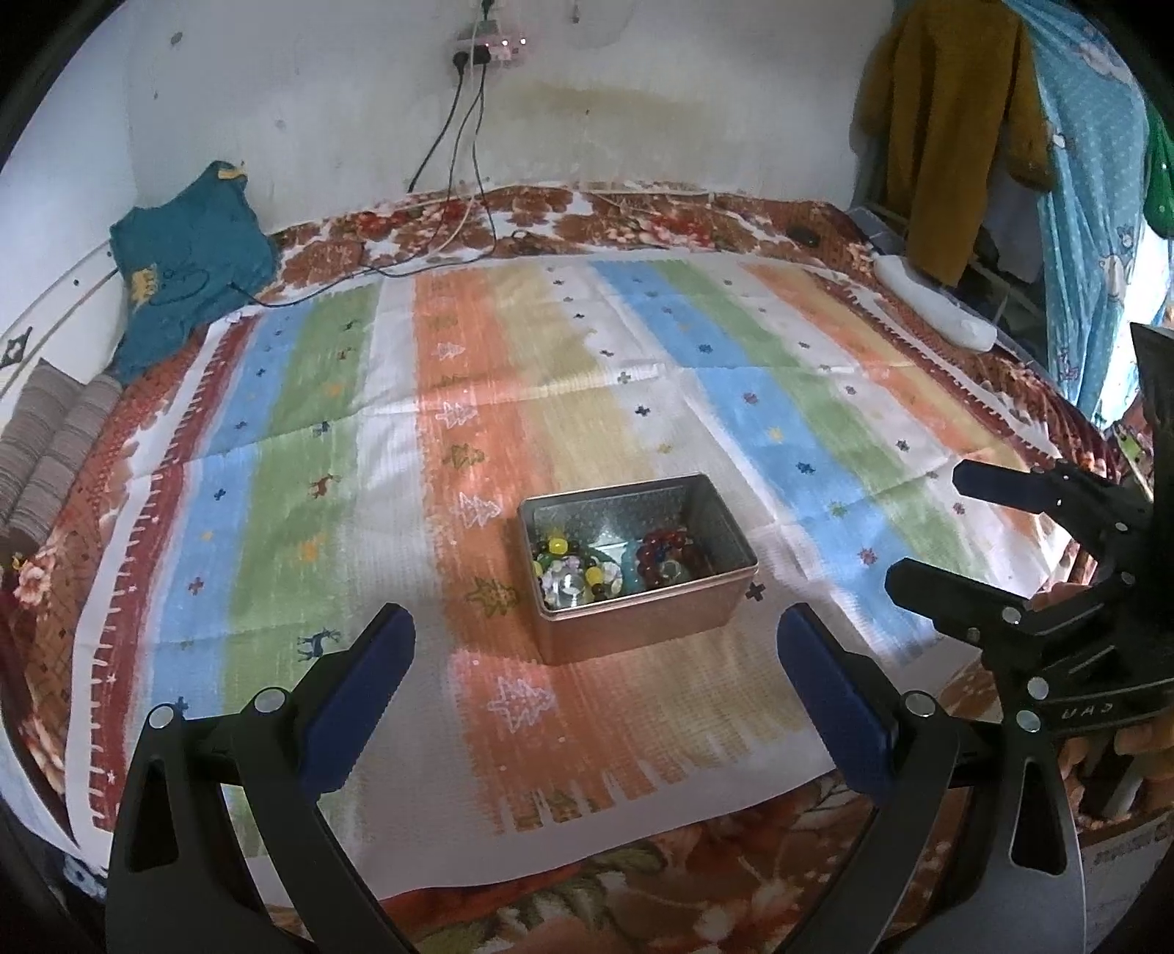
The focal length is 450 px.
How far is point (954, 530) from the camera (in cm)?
38.6
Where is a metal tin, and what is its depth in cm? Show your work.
Pixel: (605, 514)
Edge pixels: (627, 484), (654, 642)
Span in the image = √((654 − 627)² + (642 − 484)²) = 160 px
Actual span ≈ 11.1 cm
Distance from the camera = focal length × actual span / span in the image = 450 × 11.1 / 160 = 31.2 cm
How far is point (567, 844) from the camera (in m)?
0.17
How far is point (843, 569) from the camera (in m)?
0.34
